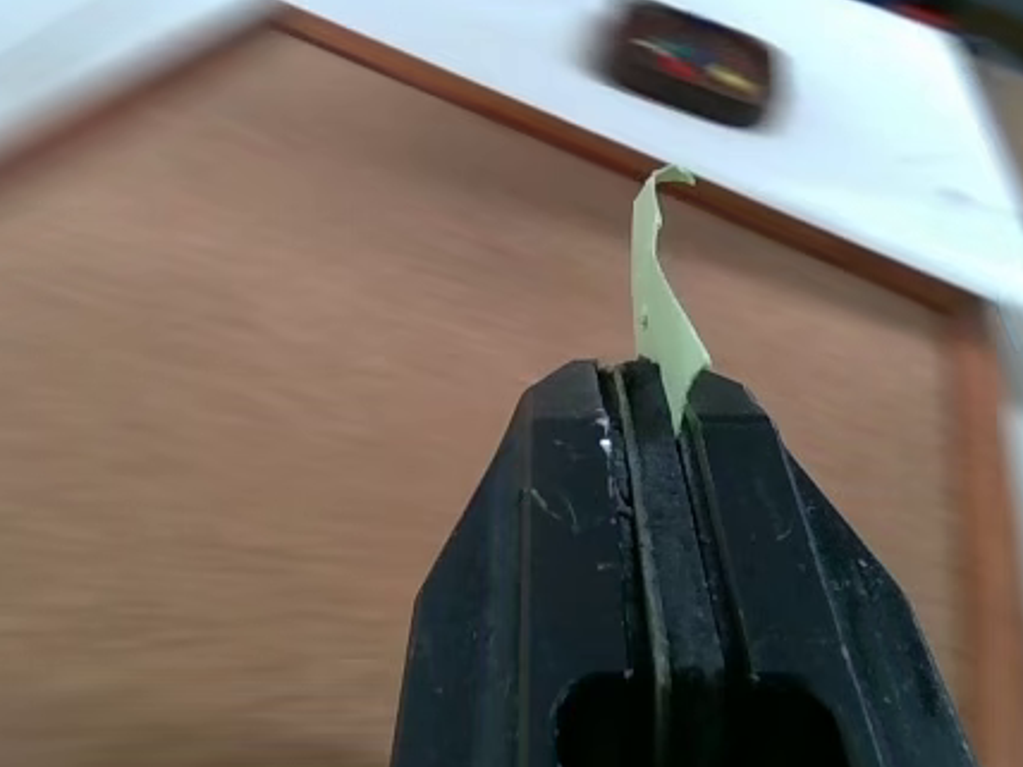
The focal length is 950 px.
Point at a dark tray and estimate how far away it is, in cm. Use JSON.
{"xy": [694, 60], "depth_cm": 44.5}
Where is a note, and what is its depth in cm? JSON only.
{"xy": [663, 304], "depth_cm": 9.9}
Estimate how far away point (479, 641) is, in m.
0.060
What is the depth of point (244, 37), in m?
0.346
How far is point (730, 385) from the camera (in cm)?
8.1
